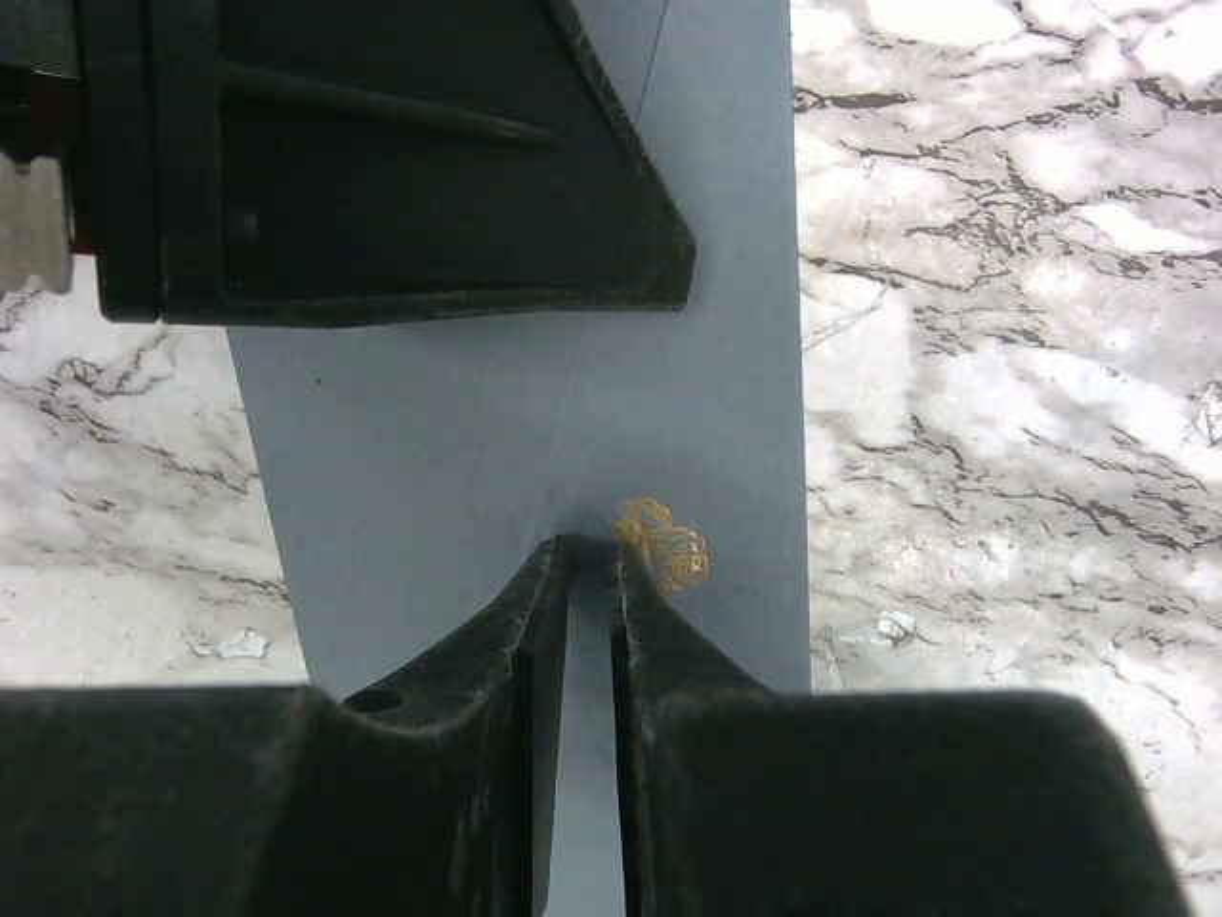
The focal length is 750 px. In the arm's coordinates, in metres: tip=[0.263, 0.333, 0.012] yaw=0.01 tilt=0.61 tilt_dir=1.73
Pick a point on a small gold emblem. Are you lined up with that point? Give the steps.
Small gold emblem: pixel (673, 549)
Where the gripper would land, going straight down: (590, 553)
Gap right in the picture ≈ 0.017 m
Gap up in the picture ≈ 0.001 m
Picture right, in the arm's axes = (cos(yaw), sin(yaw)) = (cos(0.01), sin(0.01)) = (1.000, 0.010)
Picture up, in the arm's axes = (-sin(yaw), cos(yaw)) = (-0.010, 1.000)
Move = gap right × picture right + gap up × picture up = 0.017 × (1.000, 0.010) + 0.001 × (-0.010, 1.000) = (0.017, 0.001) m
Target = tip + move = (0.263, 0.333) + (0.017, 0.001) = (0.280, 0.334) m
Distance to move = √(0.017² + 0.001²) = 0.017 m
Lined up (within 0.02 m)? 0.017 < 0.02, so yes
